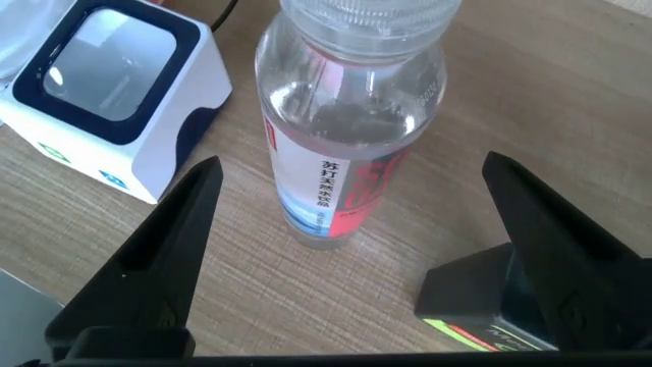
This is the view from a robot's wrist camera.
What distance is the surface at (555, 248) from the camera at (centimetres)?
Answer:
8.6 cm
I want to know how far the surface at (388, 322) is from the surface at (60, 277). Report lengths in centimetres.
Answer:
21.6 cm
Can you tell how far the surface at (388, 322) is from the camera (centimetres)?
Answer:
21.9 cm
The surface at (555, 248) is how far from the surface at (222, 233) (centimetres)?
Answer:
19.7 cm
